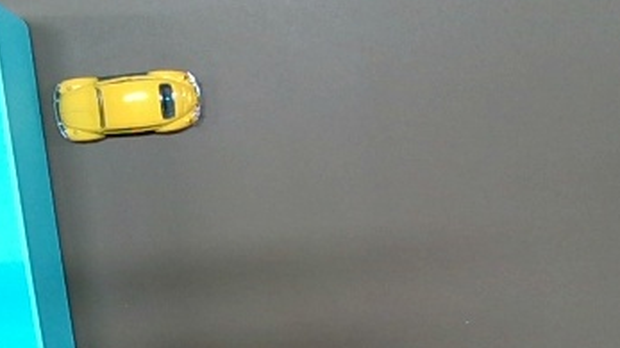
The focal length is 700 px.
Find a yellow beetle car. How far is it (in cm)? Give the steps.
Position in the image: (161, 100)
Edges: (55, 112), (201, 98)
Apparent span = √((201 − 55)² + (112 − 98)²) = 147 px
True span ≈ 11.0 cm
Depth = focal length × true span / apparent span = 700 × 11.0 / 147 = 52.4 cm
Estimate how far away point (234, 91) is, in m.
0.54
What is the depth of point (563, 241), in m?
0.56
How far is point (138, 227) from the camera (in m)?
0.56
